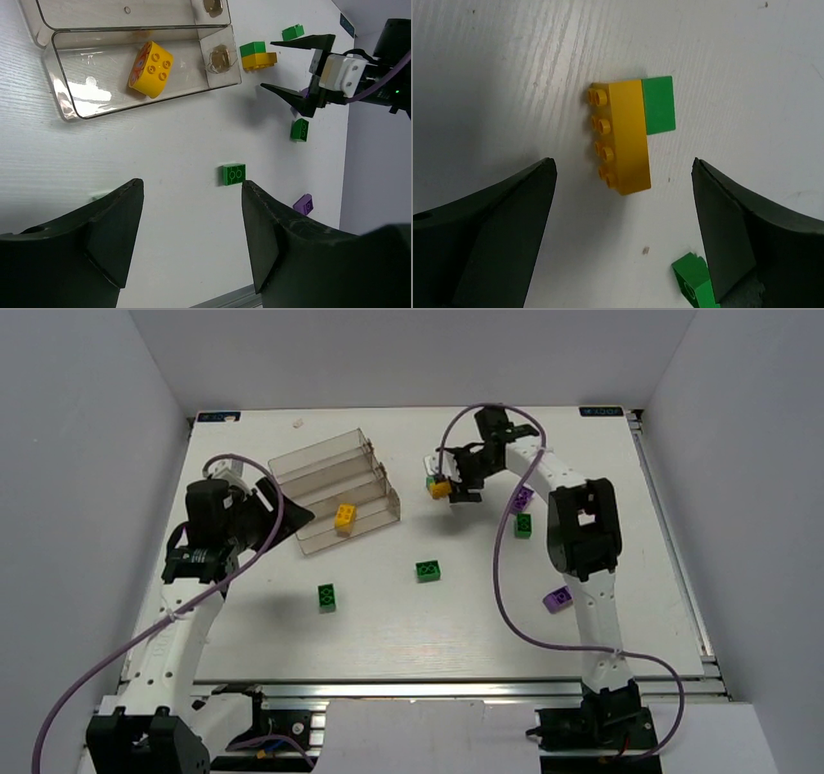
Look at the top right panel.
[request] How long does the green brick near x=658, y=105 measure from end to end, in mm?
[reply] Best guess, 31 mm.
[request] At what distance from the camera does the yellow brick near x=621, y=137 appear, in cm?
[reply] About 15.8 cm from the camera.
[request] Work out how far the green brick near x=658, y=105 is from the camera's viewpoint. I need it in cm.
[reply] 16.3 cm or so.
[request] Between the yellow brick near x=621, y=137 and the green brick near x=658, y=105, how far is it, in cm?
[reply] Roughly 2.8 cm.
